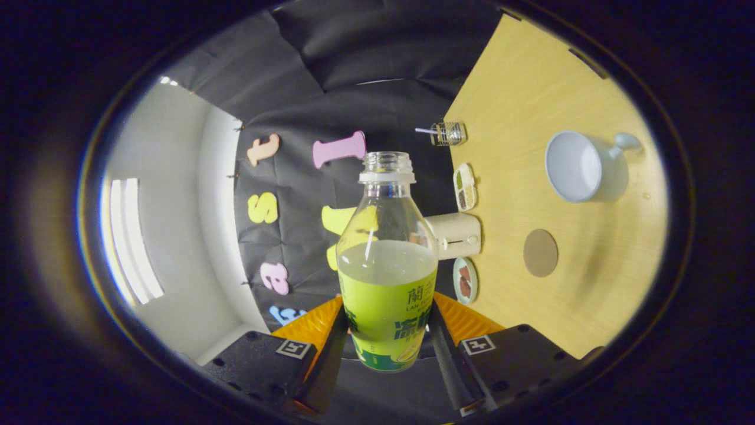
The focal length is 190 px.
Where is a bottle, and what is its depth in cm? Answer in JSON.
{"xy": [386, 247], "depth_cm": 9.3}
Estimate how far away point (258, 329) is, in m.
1.10
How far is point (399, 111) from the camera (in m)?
0.74
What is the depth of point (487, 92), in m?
0.30
